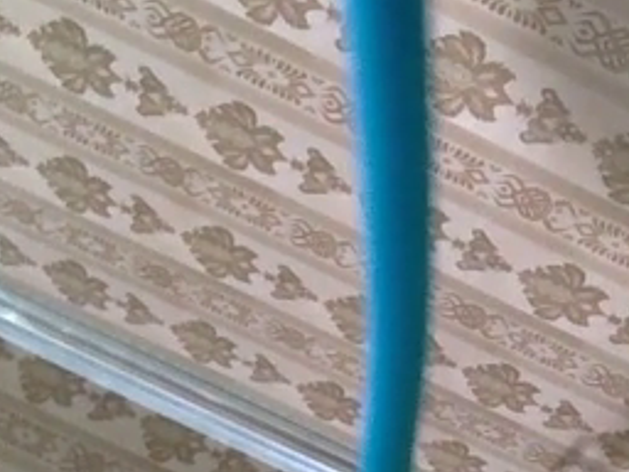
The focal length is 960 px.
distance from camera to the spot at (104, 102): 0.799m.
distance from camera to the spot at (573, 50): 0.586m.
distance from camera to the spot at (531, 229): 0.696m.
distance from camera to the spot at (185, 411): 1.007m.
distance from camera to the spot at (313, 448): 0.987m.
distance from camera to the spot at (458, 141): 0.672m.
